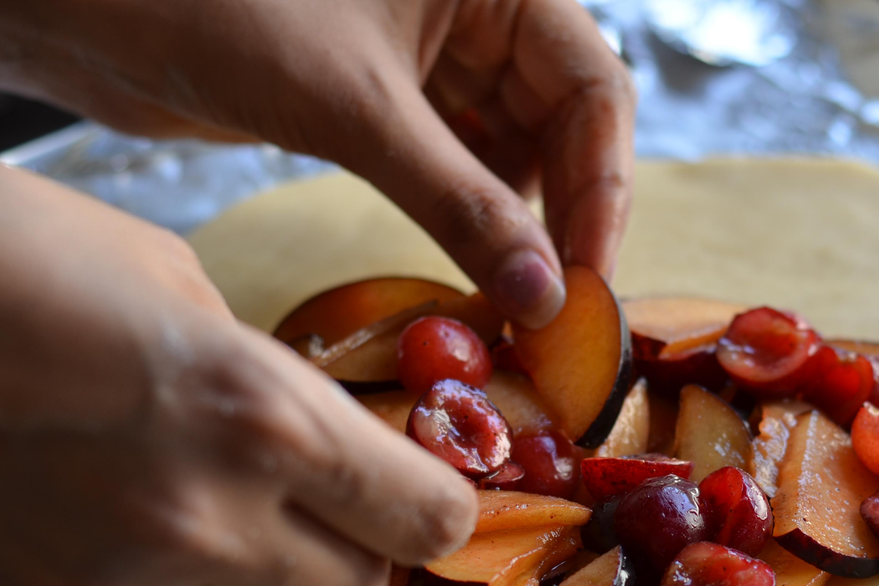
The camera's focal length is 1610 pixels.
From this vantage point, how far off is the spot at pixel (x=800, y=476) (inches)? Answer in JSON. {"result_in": 12.8}
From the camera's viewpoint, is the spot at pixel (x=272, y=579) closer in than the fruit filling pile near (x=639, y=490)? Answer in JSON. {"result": true}
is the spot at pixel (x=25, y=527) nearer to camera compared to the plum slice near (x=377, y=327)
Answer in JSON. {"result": true}
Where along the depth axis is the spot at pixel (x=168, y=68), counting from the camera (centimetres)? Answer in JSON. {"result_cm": 36.7}
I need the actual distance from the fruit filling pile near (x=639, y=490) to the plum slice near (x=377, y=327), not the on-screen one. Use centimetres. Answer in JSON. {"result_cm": 8.0}
